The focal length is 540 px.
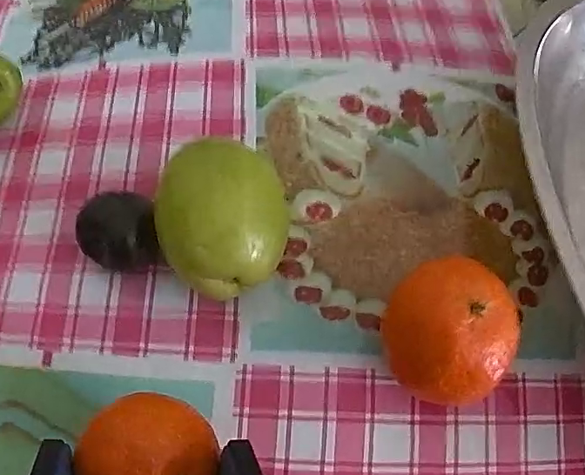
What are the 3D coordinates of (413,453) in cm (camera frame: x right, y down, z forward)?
(3.8, 6.1, 14.6)

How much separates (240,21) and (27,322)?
15.5cm

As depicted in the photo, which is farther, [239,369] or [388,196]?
[388,196]

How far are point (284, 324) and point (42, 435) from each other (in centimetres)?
8.3

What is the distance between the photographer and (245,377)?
15.5 cm

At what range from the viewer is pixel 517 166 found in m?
0.193

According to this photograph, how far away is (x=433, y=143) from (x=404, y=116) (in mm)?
15

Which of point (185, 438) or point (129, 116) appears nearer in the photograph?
point (185, 438)

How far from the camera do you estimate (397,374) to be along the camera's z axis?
0.465ft

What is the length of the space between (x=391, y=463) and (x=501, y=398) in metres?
0.042

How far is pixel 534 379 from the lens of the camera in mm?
158

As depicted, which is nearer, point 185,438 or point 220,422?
point 185,438

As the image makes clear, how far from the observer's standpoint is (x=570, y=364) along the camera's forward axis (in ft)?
0.526

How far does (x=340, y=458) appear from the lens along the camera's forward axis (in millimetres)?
144

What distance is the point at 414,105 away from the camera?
0.666 ft

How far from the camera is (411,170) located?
0.190 metres

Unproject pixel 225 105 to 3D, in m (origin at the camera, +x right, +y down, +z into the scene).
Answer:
(-0.024, -0.051, 0.200)
